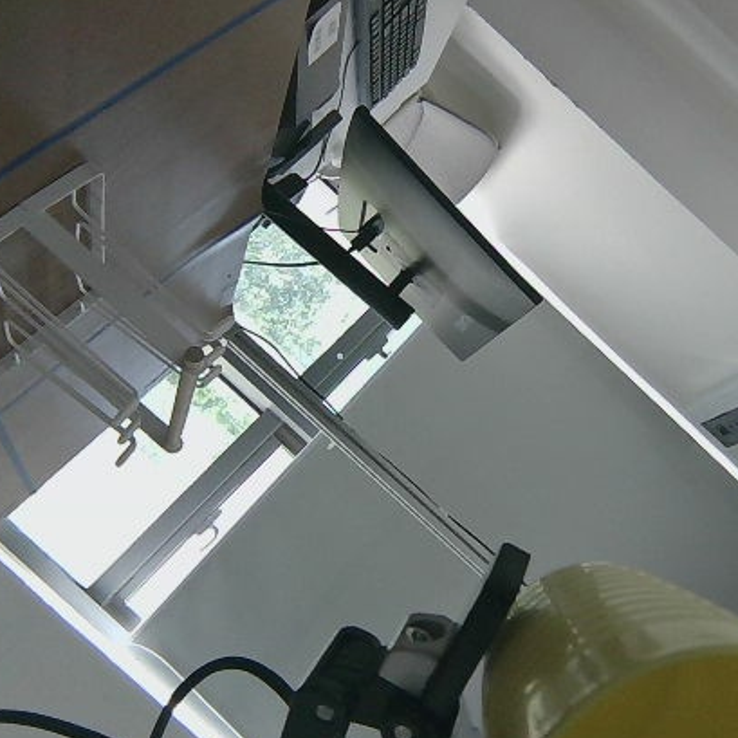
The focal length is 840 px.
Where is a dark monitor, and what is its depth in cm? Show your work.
Position in the image: (417, 240)
Edge pixels: (342, 160), (500, 331)
Size in pixels = sqrt((500 - 342)^2 + (331 - 160)^2) = 233 px
Physical size ≈ 31.2 cm
Distance = focal length * physical size / size in pixels = 840 * 31.2 / 233 = 112.5 cm
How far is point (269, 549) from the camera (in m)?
2.44
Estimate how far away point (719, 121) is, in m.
2.34
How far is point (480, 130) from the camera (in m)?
2.40
